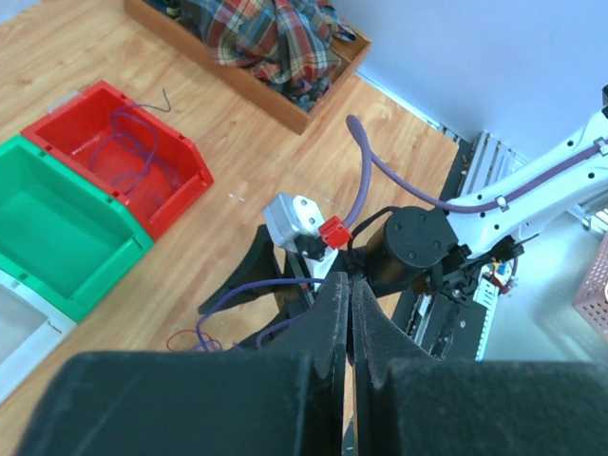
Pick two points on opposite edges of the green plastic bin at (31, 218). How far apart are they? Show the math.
Real span: about 12.4 cm
Opposite edges: (6, 272), (75, 173)
Apparent span = sqrt((75 - 6)^2 + (272 - 173)^2) = 121 px
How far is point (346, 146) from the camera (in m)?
0.73
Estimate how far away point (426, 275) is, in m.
0.42
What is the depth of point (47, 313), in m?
0.41
